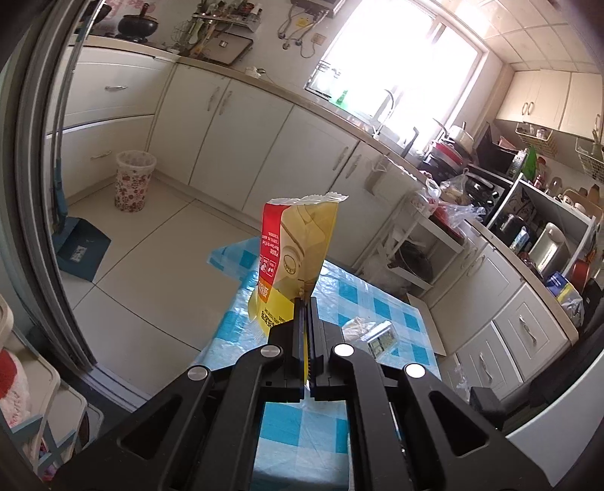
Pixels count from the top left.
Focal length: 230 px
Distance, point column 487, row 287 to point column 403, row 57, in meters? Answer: Roughly 1.70 m
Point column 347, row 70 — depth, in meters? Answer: Roughly 1.34 m
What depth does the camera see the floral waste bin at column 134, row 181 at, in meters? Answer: Roughly 0.83 m
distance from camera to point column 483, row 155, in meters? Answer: Roughly 1.17 m
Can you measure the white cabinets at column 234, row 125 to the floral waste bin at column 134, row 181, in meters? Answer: Roughly 0.57 m
